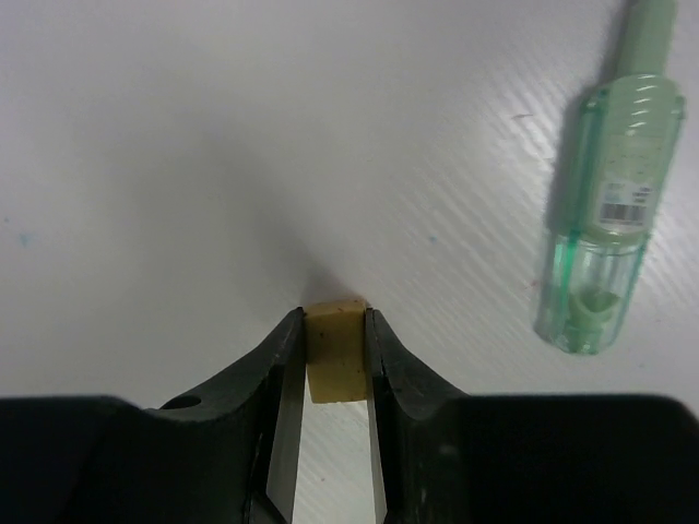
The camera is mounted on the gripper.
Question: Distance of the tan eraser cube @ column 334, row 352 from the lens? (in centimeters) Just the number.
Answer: 13.9

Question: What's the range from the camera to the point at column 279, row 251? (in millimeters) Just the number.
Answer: 148

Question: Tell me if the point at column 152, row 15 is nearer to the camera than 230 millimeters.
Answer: Yes

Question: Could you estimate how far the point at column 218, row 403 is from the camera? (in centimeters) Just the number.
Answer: 7.3

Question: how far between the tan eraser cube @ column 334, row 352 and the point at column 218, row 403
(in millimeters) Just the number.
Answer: 69

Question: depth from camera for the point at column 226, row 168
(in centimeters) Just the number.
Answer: 14.2

